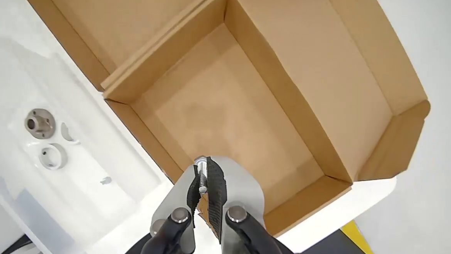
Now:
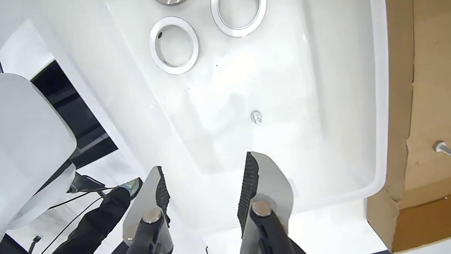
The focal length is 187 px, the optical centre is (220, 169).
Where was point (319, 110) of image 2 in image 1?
[143, 165]
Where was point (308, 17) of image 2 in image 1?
[108, 122]
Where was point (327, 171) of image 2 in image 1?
hidden
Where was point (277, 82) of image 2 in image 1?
[110, 157]
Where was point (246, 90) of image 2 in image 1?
[96, 166]
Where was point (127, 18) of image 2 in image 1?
[29, 148]
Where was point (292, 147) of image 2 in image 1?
[141, 193]
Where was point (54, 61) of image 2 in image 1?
hidden
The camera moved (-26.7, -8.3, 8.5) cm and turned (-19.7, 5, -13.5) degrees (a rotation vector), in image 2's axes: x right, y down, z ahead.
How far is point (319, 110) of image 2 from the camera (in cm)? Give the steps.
Match in image 1: (143, 165)
Lens distortion: small
With the camera's turn undone = (143, 165) rotated by (19.7, -5, 13.5) degrees = (127, 73)
Parallax in x = 127 - 319 = -192 px
Pixels from centre = 127 - 220 = -93 px
Depth = (focal length * move right - pixels from centre * move ahead) / parallax = (187 * (-26.7) - (-93) * 8.5) / (-192) = (-4992.9 - (-790.5)) / (-192) = -4202.4 / (-192) = 21.9 cm
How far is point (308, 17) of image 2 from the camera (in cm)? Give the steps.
Match in image 1: (108, 122)
Lens distortion: too large to triangulate
Depth ≈ 16.6 cm
